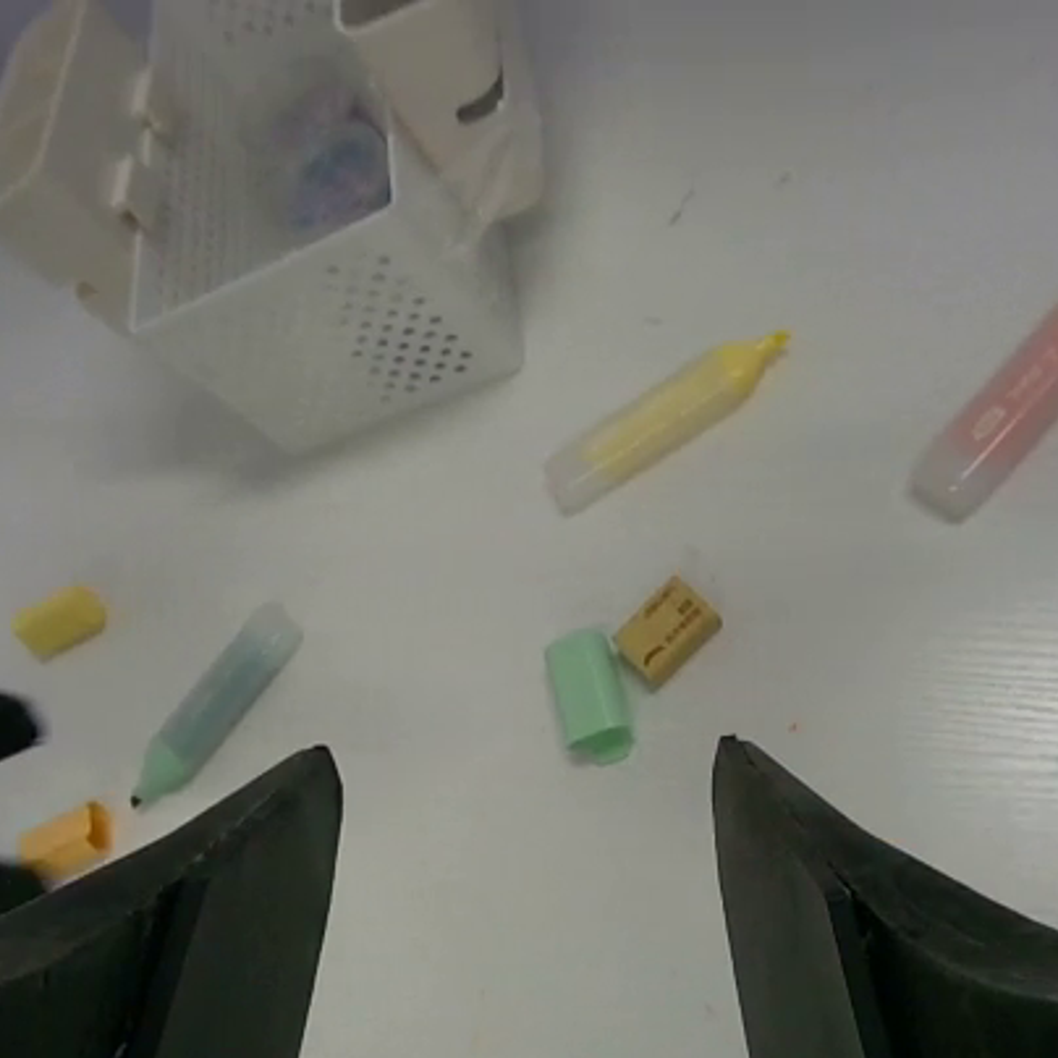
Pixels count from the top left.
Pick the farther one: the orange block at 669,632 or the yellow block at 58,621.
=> I think the yellow block.
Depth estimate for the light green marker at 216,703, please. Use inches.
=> 16.8 inches from the camera.
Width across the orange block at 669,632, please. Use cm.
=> Roughly 2.4 centimeters.
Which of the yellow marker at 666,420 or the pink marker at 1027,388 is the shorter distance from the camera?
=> I'd say the pink marker.
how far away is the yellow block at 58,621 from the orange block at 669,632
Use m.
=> Estimated: 0.296 meters.
